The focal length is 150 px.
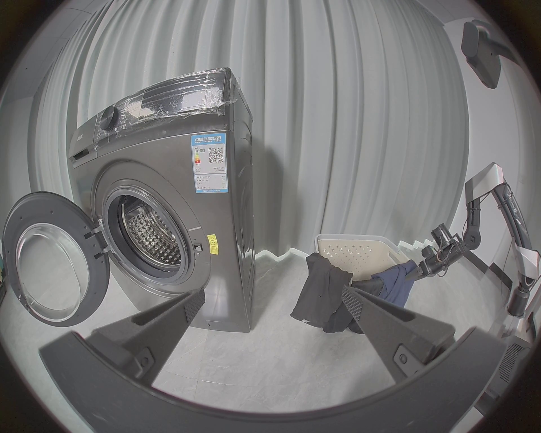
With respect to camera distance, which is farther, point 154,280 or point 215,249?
point 154,280

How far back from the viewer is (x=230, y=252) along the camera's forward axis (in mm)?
332

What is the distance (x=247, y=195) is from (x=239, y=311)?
1.268 ft

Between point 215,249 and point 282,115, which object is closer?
point 215,249

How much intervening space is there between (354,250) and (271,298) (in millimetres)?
482

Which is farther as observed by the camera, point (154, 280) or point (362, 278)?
point (362, 278)

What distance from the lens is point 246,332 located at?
1.718 feet

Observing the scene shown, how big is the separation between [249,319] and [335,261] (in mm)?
473

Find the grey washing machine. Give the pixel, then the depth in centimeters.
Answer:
(168, 196), 28.0 centimeters

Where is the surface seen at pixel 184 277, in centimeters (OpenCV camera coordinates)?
(-25.2, 18.3, 37.7)

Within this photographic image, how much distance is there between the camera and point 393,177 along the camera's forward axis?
0.806 meters

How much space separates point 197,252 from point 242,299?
202 mm

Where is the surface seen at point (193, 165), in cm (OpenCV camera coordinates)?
(-14.6, -9.7, 25.0)

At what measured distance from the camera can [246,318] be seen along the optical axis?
1.493 ft

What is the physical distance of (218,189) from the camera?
271 mm

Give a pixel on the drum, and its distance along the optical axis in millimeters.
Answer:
(150,232), 585 millimeters

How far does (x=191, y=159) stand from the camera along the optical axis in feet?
0.804

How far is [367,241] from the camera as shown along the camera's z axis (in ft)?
2.008

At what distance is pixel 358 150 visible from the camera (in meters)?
0.718
